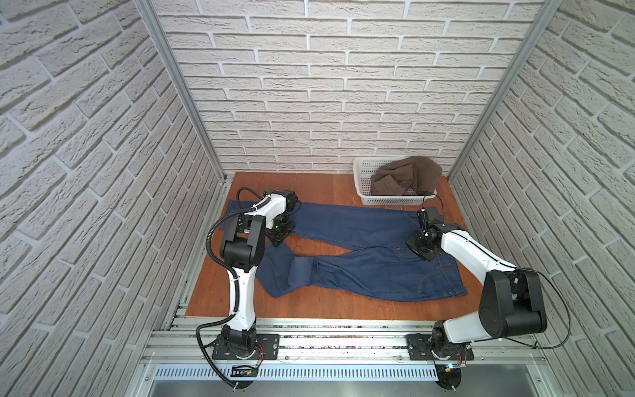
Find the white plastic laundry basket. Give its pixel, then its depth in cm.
(364, 168), 123.1 cm
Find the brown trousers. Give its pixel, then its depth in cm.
(412, 175), 113.0 cm
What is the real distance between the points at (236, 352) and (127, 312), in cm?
32.4
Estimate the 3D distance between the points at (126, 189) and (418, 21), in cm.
100.6
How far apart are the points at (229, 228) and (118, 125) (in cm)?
40.9
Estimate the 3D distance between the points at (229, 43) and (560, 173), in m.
1.102
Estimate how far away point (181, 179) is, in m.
0.924
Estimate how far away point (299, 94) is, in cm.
94.7
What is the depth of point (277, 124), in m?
1.057
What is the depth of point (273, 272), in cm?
90.9
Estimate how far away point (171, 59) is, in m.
0.823
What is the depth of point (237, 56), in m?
0.843
